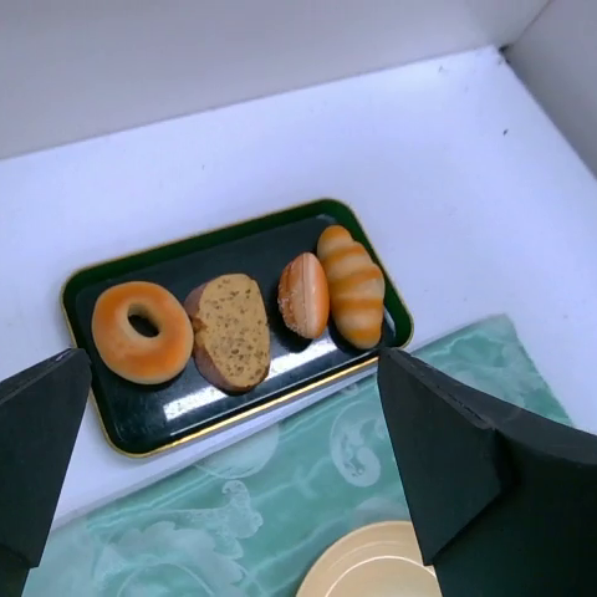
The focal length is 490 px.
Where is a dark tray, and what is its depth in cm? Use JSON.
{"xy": [147, 419], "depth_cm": 42.7}
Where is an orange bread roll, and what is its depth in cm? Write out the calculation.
Pixel: (357, 285)
Opposite edges: (341, 227), (370, 348)
Size in the image = √((370 - 341)² + (348 - 227)²) = 124 px
True size ≈ 12.7 cm
Distance = focal length · true size / size in the image = 490 · 12.7 / 124 = 50.2 cm
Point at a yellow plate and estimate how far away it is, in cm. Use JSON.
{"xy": [376, 562], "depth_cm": 40.7}
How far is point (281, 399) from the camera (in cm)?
43.7
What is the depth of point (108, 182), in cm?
50.9
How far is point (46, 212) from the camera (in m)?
0.484
